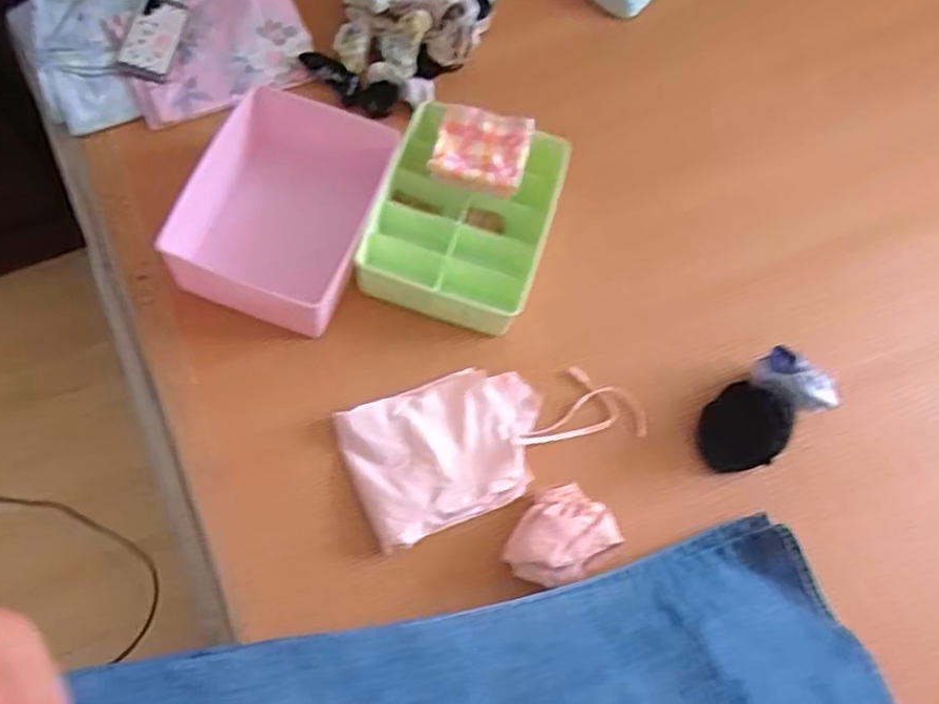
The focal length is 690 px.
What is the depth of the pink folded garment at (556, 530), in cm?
85.6
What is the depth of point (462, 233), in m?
0.955
